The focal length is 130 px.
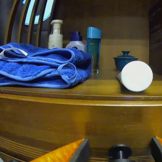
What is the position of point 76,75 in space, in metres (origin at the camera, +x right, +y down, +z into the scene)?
(-0.007, -0.009, 0.189)

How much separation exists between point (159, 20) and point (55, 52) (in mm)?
315

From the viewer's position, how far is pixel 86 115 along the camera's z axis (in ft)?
0.441

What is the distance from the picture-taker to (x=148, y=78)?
137 millimetres

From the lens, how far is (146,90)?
0.508ft

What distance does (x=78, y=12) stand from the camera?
0.459 m

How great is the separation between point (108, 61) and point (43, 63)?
0.314m

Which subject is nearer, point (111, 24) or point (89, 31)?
point (89, 31)

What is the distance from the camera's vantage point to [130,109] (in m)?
0.122

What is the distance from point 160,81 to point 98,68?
0.580 feet

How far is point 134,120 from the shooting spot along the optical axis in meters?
0.123

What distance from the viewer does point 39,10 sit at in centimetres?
38.3

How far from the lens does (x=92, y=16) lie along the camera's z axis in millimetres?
449

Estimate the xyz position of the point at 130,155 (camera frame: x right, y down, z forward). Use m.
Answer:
(0.050, 0.099, 0.125)

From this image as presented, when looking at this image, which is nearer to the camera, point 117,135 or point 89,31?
point 117,135

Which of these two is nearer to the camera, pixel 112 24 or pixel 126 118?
pixel 126 118

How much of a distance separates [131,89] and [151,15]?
1.273ft
